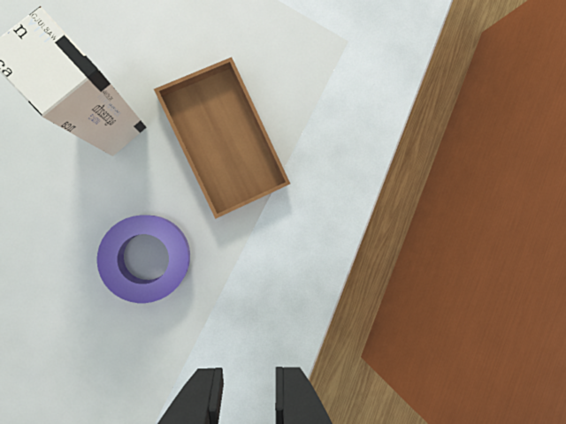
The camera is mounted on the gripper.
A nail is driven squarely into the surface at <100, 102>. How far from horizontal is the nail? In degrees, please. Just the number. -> 0
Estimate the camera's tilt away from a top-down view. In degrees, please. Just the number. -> 8
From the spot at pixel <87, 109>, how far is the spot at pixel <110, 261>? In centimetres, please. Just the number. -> 10.8
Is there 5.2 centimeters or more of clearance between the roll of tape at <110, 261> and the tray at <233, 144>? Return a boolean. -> false
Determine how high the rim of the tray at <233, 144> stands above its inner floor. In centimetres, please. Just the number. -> 1.4
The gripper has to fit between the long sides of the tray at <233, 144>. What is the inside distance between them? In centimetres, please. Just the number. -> 5.1
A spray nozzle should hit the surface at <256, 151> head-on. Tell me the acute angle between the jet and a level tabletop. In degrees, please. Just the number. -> 90
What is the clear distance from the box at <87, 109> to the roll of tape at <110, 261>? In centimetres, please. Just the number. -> 4.4
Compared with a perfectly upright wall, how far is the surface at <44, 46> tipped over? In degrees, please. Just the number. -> 90
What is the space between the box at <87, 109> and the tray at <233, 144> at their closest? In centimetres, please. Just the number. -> 1.5
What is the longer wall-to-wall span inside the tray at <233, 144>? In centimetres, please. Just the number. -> 8.8
